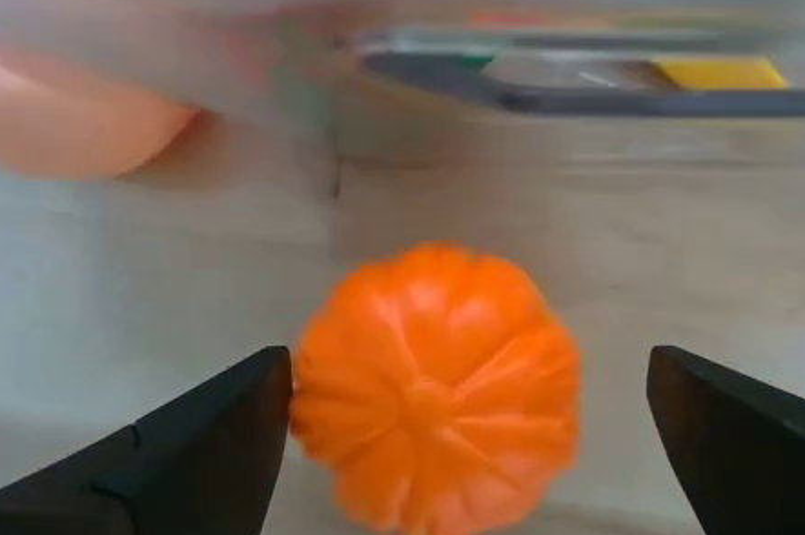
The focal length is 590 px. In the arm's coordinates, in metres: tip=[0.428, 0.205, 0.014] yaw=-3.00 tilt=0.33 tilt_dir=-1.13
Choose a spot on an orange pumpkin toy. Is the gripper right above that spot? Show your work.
Orange pumpkin toy: pixel (434, 392)
Where the gripper would land: (489, 373)
Offset right in the image: about -0.008 m
Offset up in the image: about 0.000 m
Image right, in the arm's axes = (cos(yaw), sin(yaw)) = (cos(-3.00), sin(-3.00)) = (-0.990, -0.141)
Image up, in the arm's axes = (-sin(yaw), cos(yaw)) = (0.141, -0.990)
Move = offset right * image right + offset up * image up = -0.008 * (-0.990, -0.141) + 0.000 * (0.141, -0.990) = (0.008, 0.001) m
Goal = tip + move = (0.428, 0.205) + (0.008, 0.001) = (0.436, 0.206) m
Distance to move = sqrt(0.008^2 + 0.001^2) = 0.008 m
Lined up (within 0.02 m)? 0.008 < 0.02, so yes
